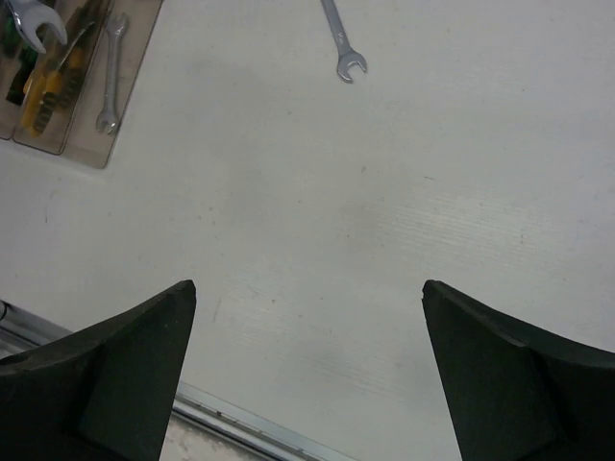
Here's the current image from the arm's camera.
Prompt: Relative position in the image: is the loose wrench at [343, 43] right or left of the containers at [91, 154]?
Response: right

Prompt: The loose wrench at [343, 43] is the goal: which vertical direction on screen gets the containers at [91, 154] there?
Response: up

